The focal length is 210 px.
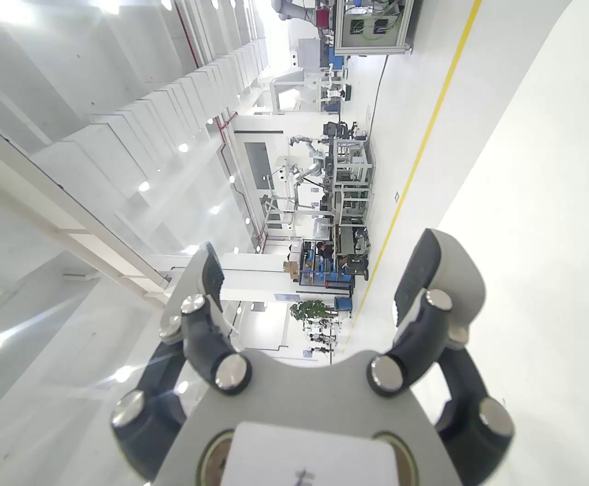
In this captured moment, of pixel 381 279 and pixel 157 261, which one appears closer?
pixel 381 279

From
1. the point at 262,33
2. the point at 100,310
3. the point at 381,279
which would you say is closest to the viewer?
the point at 381,279

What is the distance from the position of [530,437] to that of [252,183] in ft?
24.352

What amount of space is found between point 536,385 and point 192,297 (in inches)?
19.23

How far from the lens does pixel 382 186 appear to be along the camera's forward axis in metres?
3.517

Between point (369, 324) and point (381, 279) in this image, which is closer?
point (381, 279)

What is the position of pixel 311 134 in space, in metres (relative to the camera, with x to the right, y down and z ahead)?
(-0.030, -2.836, 6.260)

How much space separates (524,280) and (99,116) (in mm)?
4469

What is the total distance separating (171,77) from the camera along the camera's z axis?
12.037 feet

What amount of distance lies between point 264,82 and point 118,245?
16.870ft

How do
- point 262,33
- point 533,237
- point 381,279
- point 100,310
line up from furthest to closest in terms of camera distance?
1. point 262,33
2. point 100,310
3. point 381,279
4. point 533,237

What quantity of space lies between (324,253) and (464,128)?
3.993m

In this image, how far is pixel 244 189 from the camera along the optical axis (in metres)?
7.026

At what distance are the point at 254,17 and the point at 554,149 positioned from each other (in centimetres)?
655.2

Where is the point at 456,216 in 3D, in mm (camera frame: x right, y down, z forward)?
(349, -26, 495)

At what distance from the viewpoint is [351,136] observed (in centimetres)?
522.7

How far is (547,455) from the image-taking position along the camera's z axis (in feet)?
0.912

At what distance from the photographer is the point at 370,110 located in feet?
13.957

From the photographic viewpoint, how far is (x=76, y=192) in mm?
2542

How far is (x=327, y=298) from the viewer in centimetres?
565.3

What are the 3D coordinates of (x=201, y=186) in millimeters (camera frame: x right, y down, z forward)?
(-2886, -1060, 5330)

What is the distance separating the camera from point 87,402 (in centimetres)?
352.6

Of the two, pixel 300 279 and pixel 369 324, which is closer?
pixel 369 324
